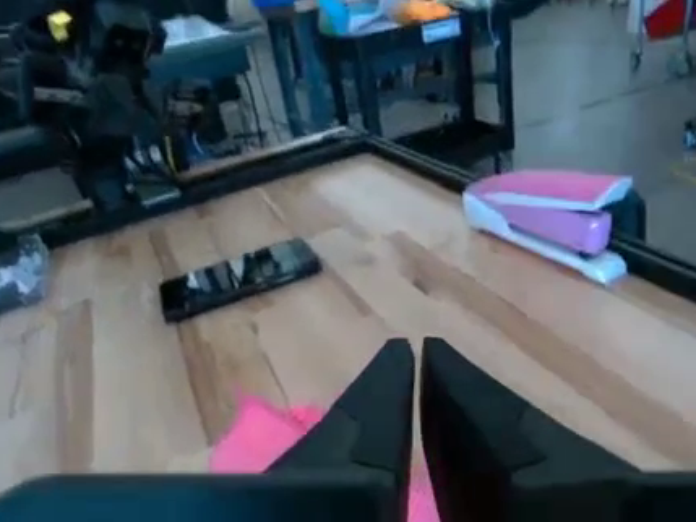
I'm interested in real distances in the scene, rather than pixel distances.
point <683, 146> to point <581, 162> dist: 1.8 feet
point <291, 20> depth estimate: 9.0 feet
estimated depth of point <683, 146>: 9.2 feet
3D dist point <86, 344> to point <484, 339>: 1.1 feet
point <245, 180> depth: 2.5 feet
point <581, 162> z-depth: 9.4 feet
nearest pick (point <260, 102>, point <484, 339>): Point <484, 339>
